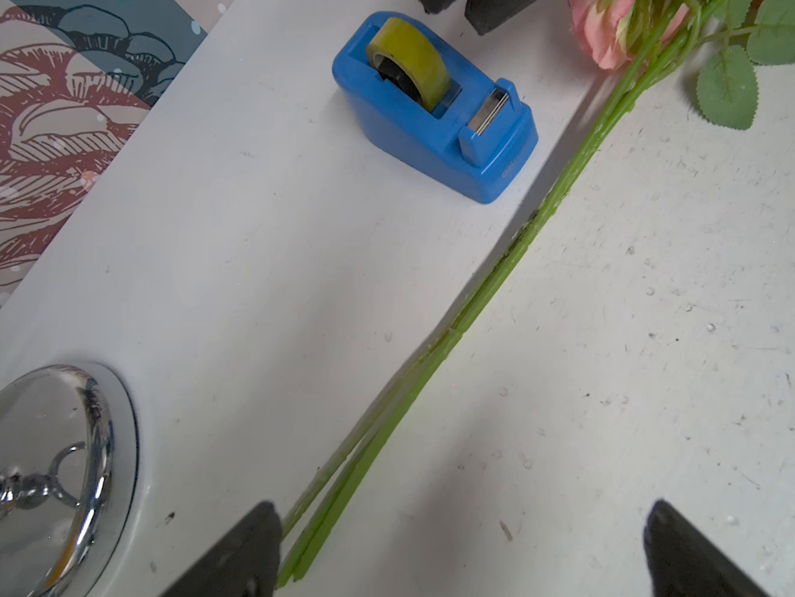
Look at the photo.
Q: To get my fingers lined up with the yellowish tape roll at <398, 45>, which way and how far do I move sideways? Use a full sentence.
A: The left-right offset of the yellowish tape roll at <398, 45> with respect to the end effector is 30 mm to the left.
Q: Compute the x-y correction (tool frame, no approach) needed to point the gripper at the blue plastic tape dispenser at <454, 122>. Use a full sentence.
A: Before approaching the blue plastic tape dispenser at <454, 122>, the arm must first move 2 mm to the left and 65 mm up.
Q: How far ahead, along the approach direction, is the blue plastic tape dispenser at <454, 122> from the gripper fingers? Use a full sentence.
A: Along the gripper's pointing direction, the blue plastic tape dispenser at <454, 122> lies ahead of the fingertips by 170 mm.
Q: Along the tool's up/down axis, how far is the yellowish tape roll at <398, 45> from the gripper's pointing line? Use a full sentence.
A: Seen from the wrist camera, the yellowish tape roll at <398, 45> sits off the gripper axis vertically, at 99 mm up.
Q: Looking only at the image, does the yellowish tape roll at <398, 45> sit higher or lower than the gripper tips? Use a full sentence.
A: The yellowish tape roll at <398, 45> is higher in the image.
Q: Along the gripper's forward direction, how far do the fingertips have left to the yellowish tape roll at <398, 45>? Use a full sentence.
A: The fingertips would draw level with the yellowish tape roll at <398, 45> after a forward move of 173 mm.
